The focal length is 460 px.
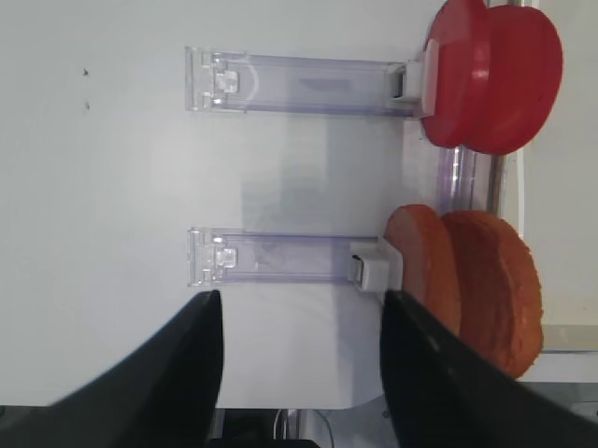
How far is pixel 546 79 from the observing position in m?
0.222

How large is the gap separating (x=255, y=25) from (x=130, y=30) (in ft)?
0.253

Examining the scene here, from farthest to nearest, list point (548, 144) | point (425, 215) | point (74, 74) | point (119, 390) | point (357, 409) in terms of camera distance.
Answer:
point (357, 409) > point (548, 144) > point (74, 74) > point (425, 215) > point (119, 390)

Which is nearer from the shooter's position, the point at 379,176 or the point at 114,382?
the point at 114,382

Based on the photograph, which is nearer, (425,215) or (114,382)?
(114,382)

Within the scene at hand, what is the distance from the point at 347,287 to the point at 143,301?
0.139 metres

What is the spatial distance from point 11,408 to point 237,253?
0.195 metres

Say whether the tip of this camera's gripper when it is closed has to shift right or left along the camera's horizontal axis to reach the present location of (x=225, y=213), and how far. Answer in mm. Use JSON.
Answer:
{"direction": "left", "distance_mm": 51}

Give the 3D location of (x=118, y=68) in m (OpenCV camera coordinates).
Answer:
(-0.114, -0.084, 0.288)

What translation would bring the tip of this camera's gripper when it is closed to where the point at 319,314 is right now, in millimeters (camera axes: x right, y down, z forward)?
(12, 50, 200)

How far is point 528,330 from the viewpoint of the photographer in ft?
0.730

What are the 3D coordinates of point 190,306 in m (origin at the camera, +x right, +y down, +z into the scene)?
(-0.025, 0.024, 0.104)

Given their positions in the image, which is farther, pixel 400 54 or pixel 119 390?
pixel 400 54

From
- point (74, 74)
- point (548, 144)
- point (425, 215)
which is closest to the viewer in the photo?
point (425, 215)

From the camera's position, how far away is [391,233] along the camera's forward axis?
0.280 m

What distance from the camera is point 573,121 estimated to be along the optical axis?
1.027ft

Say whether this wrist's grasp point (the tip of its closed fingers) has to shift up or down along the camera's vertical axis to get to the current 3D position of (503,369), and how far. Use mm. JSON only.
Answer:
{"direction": "down", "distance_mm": 56}

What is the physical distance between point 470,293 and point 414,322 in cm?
17.7

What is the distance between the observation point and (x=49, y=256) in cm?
30.1

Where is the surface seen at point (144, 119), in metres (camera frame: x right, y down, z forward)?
(-0.099, -0.053, 0.293)

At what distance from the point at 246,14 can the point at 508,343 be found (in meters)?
0.240

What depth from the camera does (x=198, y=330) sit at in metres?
0.094

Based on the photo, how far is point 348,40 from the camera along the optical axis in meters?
0.296

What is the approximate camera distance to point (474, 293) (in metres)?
0.253

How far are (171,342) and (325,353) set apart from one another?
25.4cm

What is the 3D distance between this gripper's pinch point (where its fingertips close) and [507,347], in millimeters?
154

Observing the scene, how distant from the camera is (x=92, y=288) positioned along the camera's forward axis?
306mm
